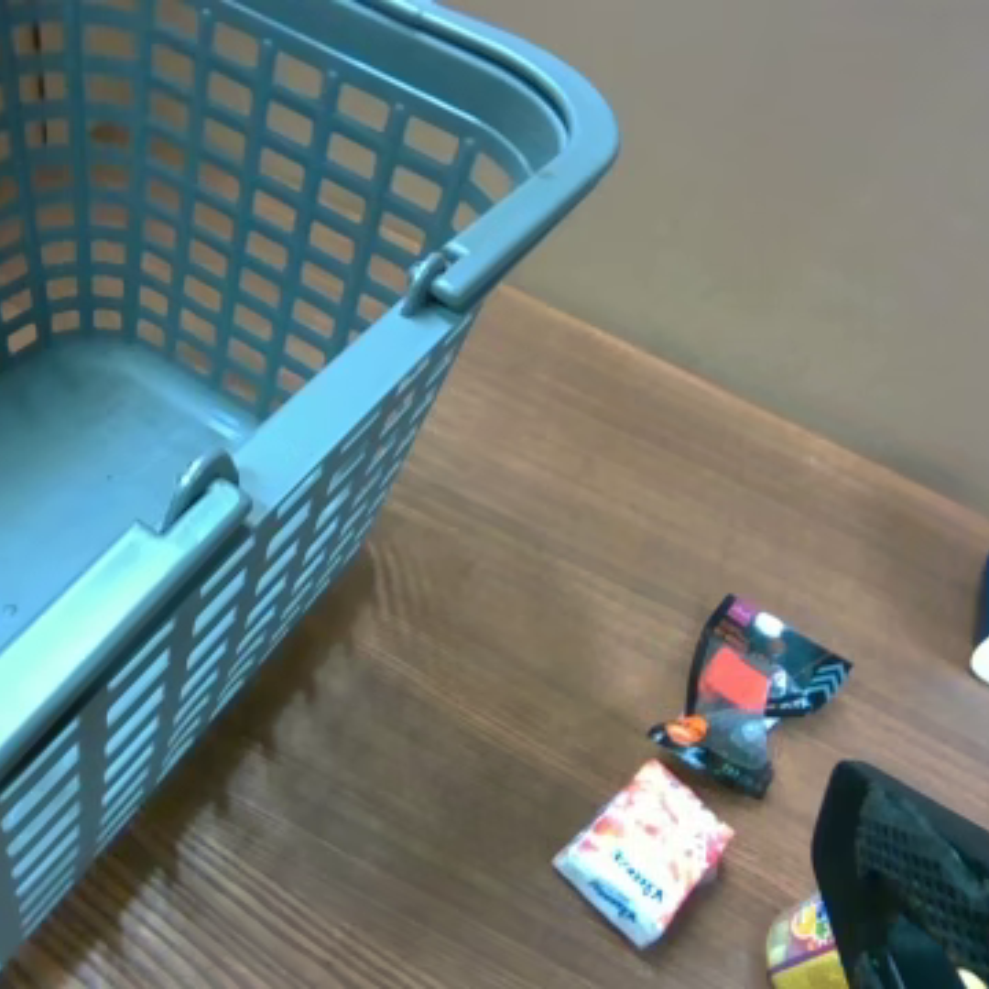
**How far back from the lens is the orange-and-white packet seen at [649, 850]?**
16.1 in.

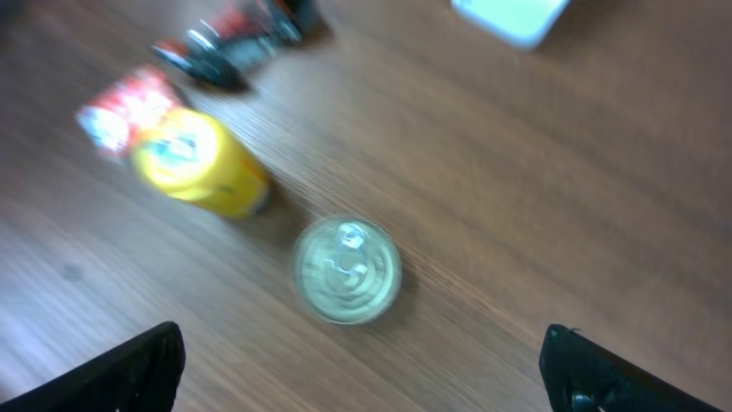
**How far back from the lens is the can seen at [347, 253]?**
10.5 in.

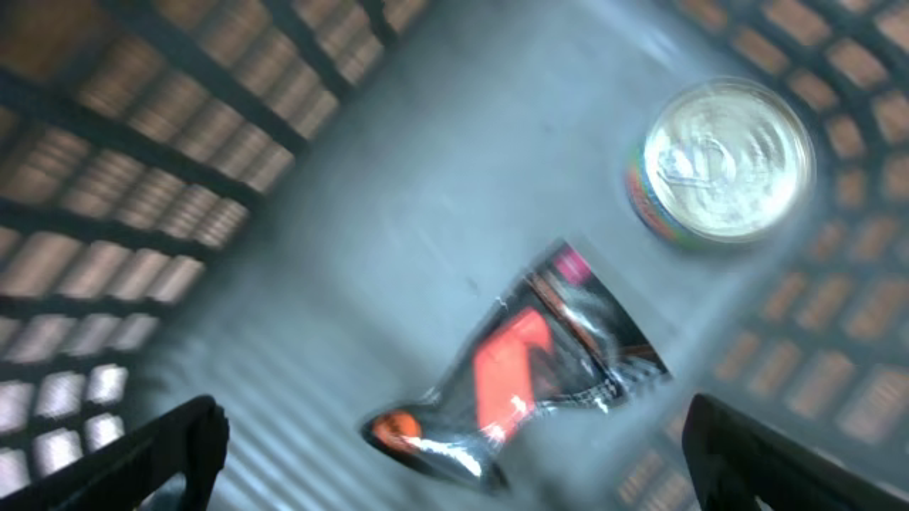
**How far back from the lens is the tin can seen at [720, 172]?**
9.7 in.

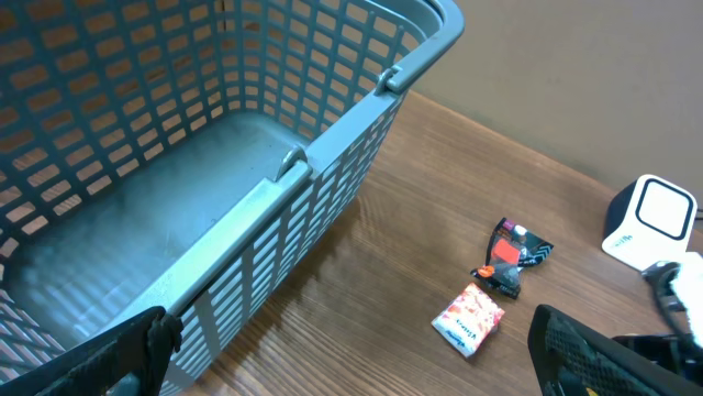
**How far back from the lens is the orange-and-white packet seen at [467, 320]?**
16.0 in.

